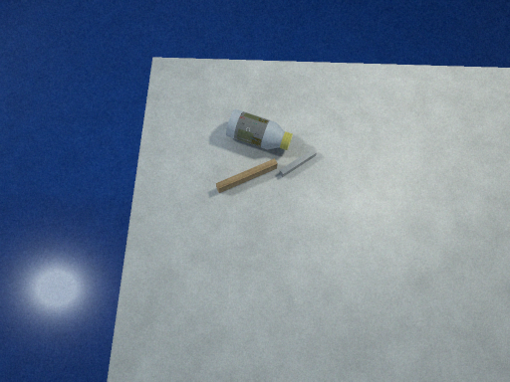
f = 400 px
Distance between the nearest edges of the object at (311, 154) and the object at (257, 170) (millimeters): 9 millimetres
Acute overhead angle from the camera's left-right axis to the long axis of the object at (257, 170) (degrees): 26 degrees
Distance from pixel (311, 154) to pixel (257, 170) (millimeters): 100 millimetres
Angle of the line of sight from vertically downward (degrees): 24 degrees
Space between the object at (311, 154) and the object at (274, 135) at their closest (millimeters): 21 millimetres
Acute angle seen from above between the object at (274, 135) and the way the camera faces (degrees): 74 degrees
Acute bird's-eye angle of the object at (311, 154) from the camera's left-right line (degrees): 36 degrees
